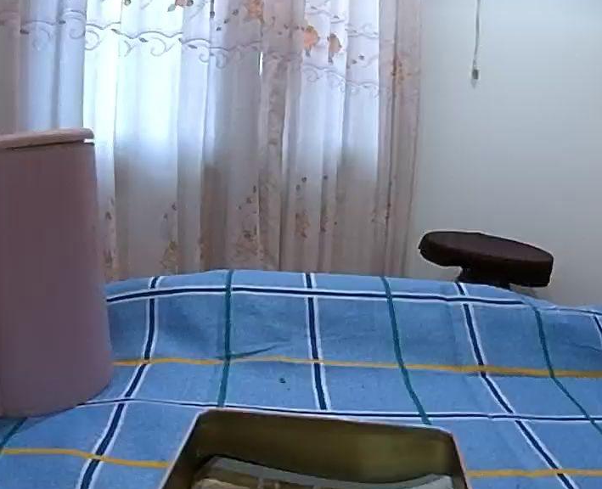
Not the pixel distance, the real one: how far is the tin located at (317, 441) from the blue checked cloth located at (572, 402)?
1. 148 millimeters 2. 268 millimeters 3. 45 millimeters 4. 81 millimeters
2
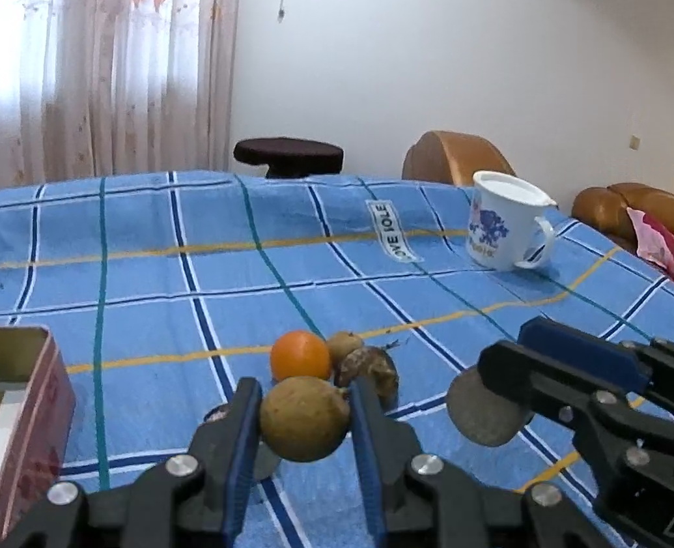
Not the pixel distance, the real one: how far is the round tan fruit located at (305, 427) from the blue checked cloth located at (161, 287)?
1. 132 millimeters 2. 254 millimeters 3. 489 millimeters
2
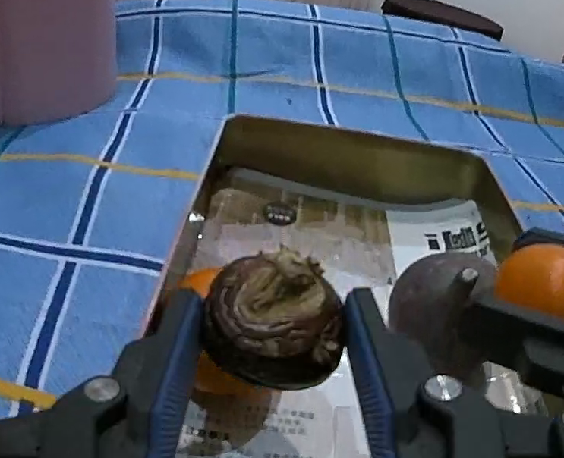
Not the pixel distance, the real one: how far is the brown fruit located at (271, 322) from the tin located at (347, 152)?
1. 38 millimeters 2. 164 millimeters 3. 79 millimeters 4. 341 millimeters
2
